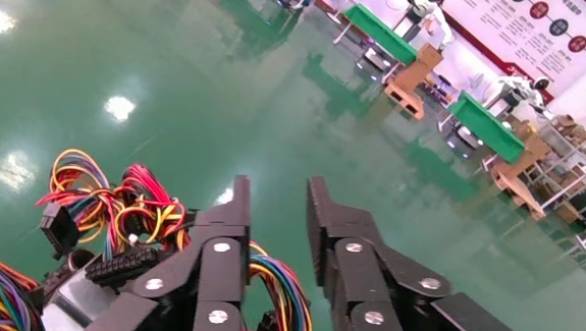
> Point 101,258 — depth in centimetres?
About 31.8 cm
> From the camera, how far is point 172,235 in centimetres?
About 33.0 cm
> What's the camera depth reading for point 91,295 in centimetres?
About 28.6 cm
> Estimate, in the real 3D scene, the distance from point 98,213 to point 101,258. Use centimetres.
About 5.0 cm
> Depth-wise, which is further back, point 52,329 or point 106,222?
Point 106,222
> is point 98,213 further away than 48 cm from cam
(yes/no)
No
